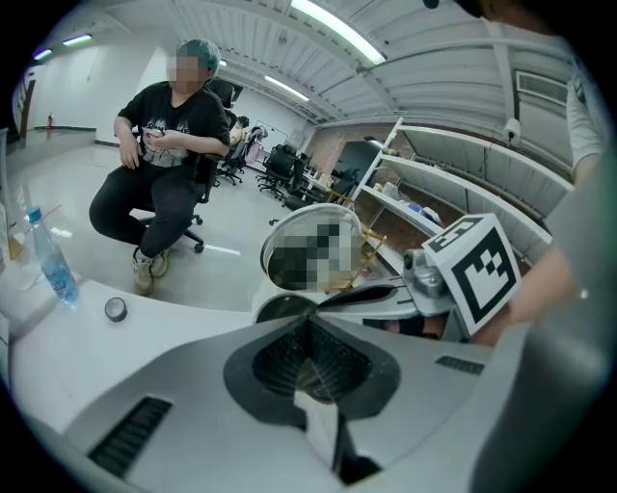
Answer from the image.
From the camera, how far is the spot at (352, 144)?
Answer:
about 2.17m
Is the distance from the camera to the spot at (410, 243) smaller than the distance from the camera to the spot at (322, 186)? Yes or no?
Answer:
yes
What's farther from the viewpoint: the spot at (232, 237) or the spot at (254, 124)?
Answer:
the spot at (254, 124)
